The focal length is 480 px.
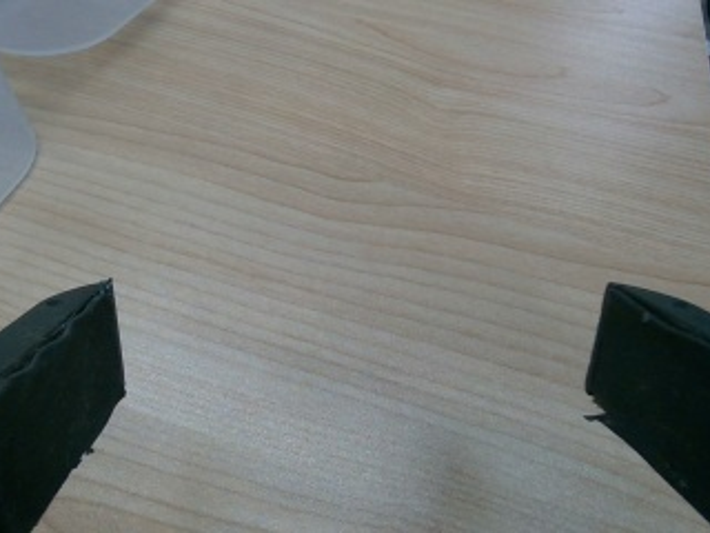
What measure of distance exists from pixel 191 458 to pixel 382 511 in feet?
0.166

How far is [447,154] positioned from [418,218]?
0.116ft

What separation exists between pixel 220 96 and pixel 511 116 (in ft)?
0.398

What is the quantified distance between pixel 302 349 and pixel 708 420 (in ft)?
0.312

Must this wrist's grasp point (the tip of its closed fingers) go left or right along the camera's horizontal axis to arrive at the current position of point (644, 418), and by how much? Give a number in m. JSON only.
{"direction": "right", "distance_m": 0.049}

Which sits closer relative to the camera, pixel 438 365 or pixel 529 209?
pixel 438 365

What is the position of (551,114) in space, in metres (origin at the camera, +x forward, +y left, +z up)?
(0.212, -0.082, 0.064)

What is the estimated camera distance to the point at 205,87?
0.196 m

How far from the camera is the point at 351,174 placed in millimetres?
180

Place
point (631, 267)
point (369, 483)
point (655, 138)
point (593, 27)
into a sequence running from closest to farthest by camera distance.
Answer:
point (369, 483)
point (631, 267)
point (655, 138)
point (593, 27)

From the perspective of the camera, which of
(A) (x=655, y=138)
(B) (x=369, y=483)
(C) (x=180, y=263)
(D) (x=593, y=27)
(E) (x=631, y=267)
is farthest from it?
(D) (x=593, y=27)

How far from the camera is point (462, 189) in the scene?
0.183m

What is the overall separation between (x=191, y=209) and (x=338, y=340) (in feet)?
0.226

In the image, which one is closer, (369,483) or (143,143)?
(369,483)

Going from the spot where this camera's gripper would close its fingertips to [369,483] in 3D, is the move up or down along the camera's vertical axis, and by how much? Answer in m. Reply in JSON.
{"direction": "down", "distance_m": 0.050}

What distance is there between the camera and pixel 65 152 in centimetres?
16.9

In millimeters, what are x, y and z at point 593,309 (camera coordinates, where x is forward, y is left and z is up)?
(163, -76, -14)

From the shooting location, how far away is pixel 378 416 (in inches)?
5.30

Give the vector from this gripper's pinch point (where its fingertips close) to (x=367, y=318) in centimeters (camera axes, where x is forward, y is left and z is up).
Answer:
(3.7, -0.5, -1.0)

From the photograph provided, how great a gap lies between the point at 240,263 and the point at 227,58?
106 mm

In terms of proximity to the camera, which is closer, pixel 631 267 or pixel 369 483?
pixel 369 483

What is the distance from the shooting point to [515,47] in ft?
0.771

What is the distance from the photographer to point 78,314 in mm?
72

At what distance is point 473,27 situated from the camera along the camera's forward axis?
9.43 inches

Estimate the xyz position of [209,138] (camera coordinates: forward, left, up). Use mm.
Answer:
(181, 56, 49)

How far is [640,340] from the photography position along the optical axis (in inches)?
3.26

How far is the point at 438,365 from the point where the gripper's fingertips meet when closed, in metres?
0.048
